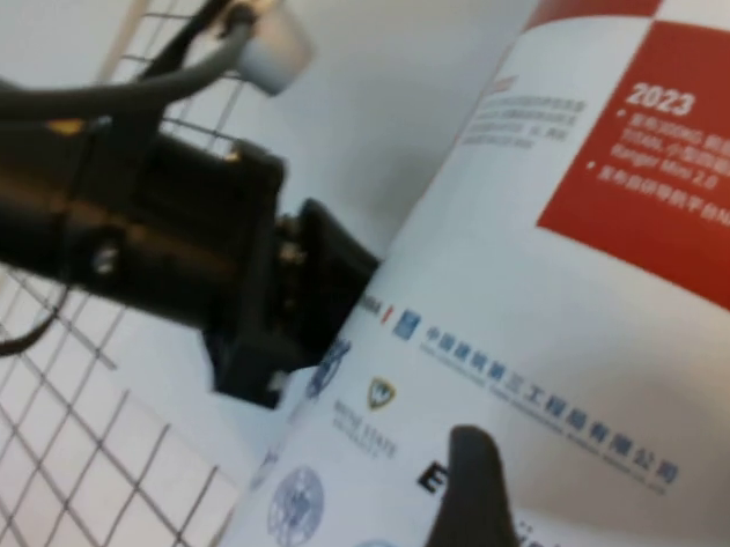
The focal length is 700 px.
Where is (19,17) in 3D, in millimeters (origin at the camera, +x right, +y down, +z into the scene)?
(-389, -287, 801)

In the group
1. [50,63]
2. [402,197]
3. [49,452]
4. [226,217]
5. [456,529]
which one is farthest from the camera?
[50,63]

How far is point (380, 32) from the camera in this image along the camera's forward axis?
407 millimetres

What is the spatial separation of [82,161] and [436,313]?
125 millimetres

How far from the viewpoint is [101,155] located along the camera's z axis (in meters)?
0.213

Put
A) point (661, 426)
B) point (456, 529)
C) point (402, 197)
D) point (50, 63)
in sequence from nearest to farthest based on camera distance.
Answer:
1. point (456, 529)
2. point (661, 426)
3. point (402, 197)
4. point (50, 63)

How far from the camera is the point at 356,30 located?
0.420m

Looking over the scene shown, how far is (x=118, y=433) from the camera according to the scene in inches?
15.99

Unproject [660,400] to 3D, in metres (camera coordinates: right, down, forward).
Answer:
(0.051, 0.022, 0.122)

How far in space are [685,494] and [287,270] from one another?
0.149m

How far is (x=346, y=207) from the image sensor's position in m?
0.371

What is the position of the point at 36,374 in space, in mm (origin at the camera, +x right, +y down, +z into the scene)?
(-226, 69, 485)

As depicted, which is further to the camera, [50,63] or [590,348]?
[50,63]

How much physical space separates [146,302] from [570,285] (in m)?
0.141

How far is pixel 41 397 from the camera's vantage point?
471 mm

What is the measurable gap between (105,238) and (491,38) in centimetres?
22.5

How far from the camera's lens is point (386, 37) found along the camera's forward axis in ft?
1.319

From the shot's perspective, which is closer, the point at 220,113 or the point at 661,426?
the point at 661,426

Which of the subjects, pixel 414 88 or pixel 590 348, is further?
pixel 414 88

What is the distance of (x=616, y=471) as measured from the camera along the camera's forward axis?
0.403 feet

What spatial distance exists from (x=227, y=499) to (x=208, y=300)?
0.149m

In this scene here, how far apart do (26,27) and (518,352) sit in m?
0.806

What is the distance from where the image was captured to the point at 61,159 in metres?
0.209
